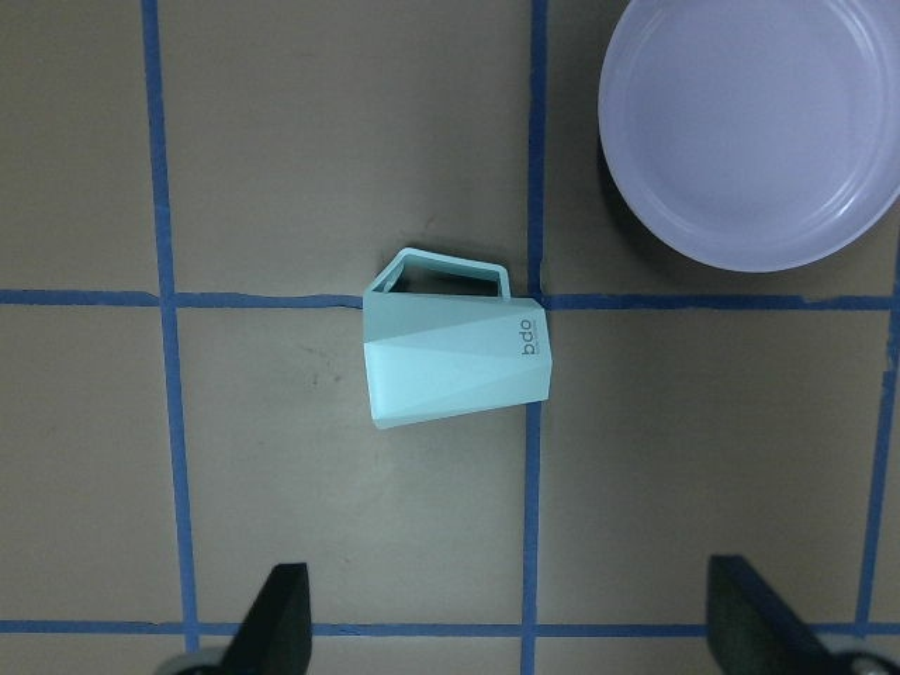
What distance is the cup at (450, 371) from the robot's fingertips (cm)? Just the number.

21.1

